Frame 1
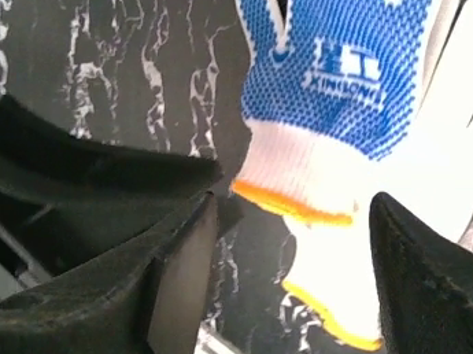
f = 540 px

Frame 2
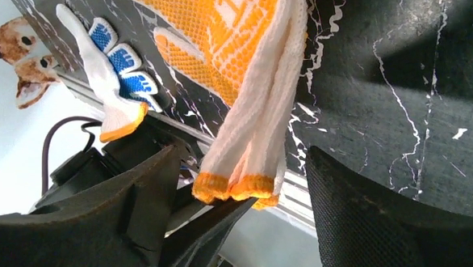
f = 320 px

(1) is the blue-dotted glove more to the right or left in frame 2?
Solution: left
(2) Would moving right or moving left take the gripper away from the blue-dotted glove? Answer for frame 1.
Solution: left
